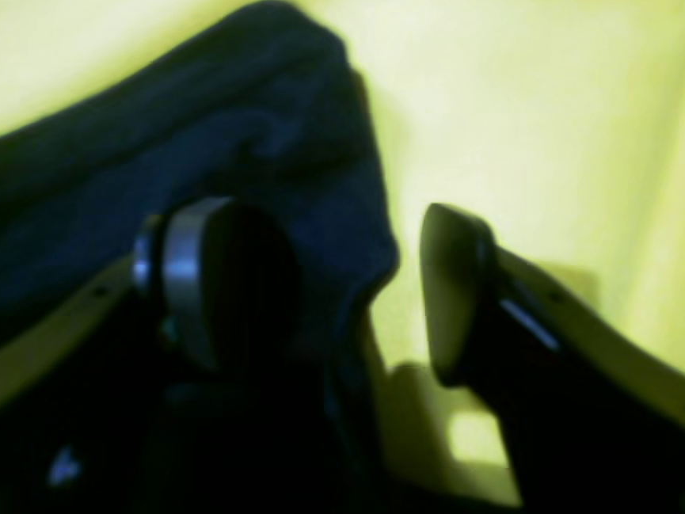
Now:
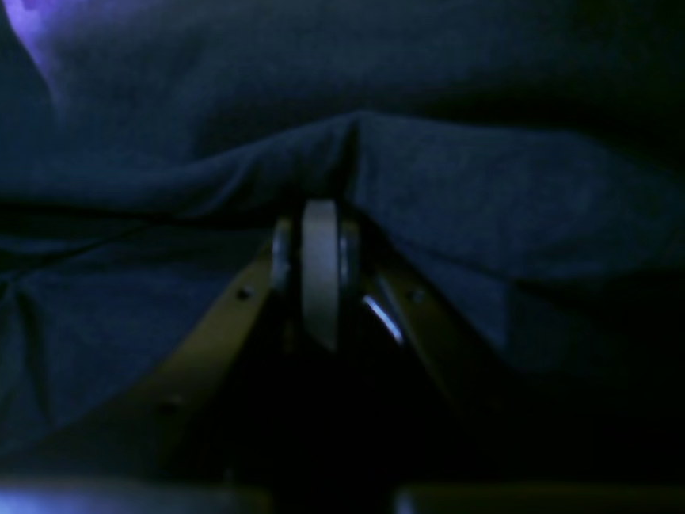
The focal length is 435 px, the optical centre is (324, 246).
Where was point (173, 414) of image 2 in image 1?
on the gripper
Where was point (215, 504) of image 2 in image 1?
on the gripper
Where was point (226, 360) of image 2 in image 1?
on the gripper
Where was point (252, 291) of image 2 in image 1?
on the gripper
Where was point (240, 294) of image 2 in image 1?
on the gripper
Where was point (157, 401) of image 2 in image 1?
on the gripper
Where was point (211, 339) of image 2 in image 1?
on the gripper
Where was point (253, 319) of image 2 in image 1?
on the gripper
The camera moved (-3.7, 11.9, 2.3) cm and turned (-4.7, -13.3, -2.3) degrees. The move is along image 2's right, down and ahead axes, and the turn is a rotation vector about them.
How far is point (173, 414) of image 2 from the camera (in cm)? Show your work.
In image 1: it moves with the camera, so can't triangulate
Depth by eye ≈ 5.5 cm
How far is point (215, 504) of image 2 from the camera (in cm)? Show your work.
In image 1: it moves with the camera, so can't triangulate
Depth by eye ≈ 3.5 cm
